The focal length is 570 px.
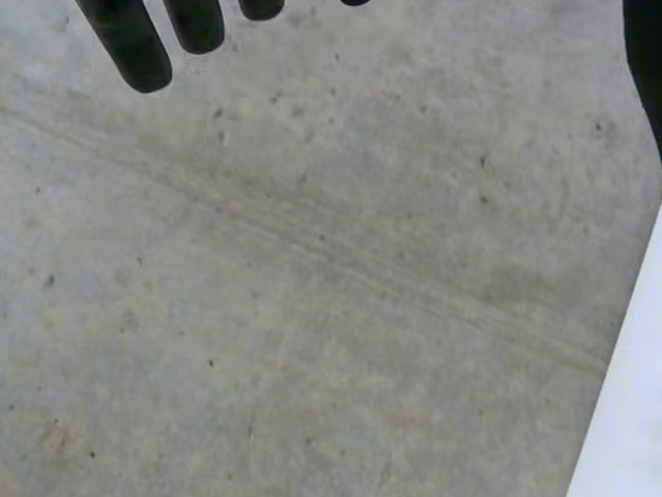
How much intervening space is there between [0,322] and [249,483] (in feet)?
0.881

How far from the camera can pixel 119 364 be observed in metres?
0.514

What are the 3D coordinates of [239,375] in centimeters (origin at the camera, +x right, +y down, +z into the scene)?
(-7.9, 11.0, 50.3)

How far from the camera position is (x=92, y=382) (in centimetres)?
51.3

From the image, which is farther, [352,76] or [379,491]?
[352,76]

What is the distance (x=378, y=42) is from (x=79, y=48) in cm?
31.0

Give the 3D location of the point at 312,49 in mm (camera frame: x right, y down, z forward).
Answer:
(-19, -204, 568)

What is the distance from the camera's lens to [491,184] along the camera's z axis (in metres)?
0.521

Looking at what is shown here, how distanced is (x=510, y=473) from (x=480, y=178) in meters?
0.259

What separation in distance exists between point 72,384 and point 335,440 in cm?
23.5

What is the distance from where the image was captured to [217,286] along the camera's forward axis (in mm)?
522

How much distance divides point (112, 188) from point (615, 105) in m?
0.496

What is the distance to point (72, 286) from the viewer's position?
53.4 cm

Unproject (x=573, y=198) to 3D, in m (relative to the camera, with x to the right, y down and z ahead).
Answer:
(0.228, -0.046, 0.512)

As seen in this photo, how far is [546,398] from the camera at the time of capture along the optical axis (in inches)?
18.77

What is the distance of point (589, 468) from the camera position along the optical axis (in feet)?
1.421

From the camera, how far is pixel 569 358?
1.581 feet

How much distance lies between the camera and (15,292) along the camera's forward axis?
537mm

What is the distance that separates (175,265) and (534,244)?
12.99 inches
